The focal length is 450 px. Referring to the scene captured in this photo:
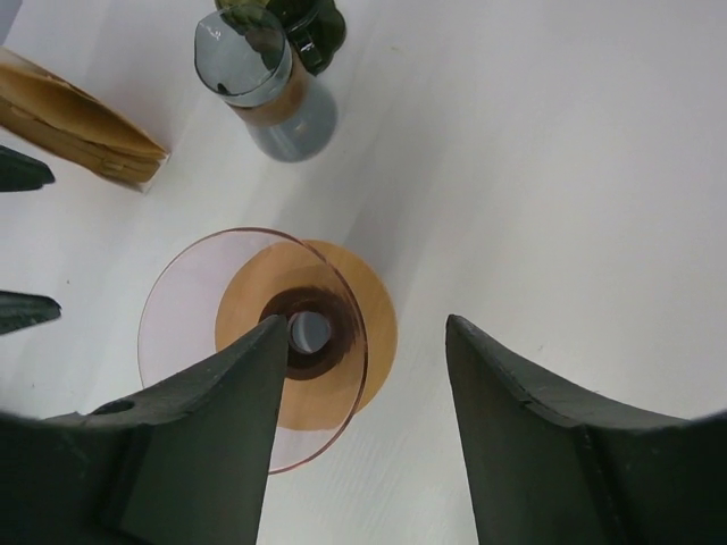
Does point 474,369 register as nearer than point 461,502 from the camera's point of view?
Yes

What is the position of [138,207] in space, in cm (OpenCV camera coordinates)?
(-24.7, -7.3, 47.2)

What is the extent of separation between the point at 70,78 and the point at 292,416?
48.3 centimetres

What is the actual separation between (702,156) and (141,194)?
0.540 meters

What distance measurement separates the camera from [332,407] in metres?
0.272

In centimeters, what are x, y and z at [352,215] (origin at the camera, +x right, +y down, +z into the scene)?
(-1.5, -5.8, 42.9)

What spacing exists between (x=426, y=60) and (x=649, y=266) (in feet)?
0.910

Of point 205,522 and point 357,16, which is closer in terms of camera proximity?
point 205,522

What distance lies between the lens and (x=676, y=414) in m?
0.365

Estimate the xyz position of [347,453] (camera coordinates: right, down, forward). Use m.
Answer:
(-0.020, 0.165, 0.410)

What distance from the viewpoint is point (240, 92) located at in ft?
1.102

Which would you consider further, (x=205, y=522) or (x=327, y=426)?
(x=327, y=426)

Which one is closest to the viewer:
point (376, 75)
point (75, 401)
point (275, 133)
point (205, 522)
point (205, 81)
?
point (205, 522)

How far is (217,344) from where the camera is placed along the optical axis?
293 mm

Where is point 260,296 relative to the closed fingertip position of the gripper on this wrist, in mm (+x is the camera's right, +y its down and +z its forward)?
(-69, -3, 141)

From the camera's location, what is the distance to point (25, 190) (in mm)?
195

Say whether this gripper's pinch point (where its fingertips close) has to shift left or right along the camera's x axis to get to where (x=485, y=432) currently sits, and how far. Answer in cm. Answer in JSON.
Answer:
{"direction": "right", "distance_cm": 2.7}

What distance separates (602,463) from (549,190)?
0.385 meters

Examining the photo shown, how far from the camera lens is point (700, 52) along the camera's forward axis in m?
0.386

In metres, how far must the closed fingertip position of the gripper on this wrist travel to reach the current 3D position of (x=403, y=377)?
0.270

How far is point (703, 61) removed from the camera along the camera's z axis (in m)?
0.385

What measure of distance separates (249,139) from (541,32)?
0.301 meters

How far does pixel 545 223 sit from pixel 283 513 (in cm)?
36.2

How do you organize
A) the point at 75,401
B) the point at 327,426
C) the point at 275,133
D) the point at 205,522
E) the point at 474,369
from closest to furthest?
1. the point at 205,522
2. the point at 474,369
3. the point at 327,426
4. the point at 275,133
5. the point at 75,401

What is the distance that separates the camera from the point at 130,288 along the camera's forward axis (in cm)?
46.5

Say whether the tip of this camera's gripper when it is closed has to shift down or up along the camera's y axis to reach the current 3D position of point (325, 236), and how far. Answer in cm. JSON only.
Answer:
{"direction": "up", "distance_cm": 5.5}

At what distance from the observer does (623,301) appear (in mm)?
379
